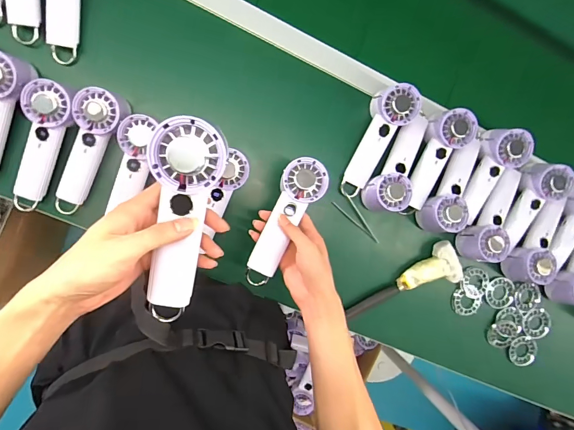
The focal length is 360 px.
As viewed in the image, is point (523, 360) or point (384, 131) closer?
point (384, 131)

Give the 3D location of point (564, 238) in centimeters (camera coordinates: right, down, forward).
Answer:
(53.6, 4.6, 71.3)

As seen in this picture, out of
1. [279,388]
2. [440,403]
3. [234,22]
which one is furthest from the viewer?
[440,403]

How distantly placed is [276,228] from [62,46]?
42.6 centimetres

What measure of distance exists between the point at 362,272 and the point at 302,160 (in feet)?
0.948

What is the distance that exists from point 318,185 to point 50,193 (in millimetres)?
417

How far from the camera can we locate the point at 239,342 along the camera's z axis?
40.9cm

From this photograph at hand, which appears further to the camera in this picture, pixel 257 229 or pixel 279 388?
pixel 257 229

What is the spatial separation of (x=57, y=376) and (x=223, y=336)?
0.179 metres

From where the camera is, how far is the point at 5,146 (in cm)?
53.6

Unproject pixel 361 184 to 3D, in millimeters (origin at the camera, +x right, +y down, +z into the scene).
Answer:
(128, -53, 632)

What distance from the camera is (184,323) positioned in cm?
41.1

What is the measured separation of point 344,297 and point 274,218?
0.905 ft

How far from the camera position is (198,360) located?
358 mm

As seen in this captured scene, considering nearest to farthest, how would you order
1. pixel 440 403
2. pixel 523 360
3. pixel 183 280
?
1. pixel 183 280
2. pixel 523 360
3. pixel 440 403

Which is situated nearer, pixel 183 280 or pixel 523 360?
pixel 183 280

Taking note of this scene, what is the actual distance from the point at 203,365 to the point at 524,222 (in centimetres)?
63.0

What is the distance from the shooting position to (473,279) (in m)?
0.719

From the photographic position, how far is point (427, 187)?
0.640 m

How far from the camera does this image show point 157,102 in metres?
0.663

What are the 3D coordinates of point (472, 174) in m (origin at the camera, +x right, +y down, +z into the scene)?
(0.334, -0.072, 0.662)

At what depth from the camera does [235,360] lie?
382mm

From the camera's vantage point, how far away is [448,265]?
0.663m
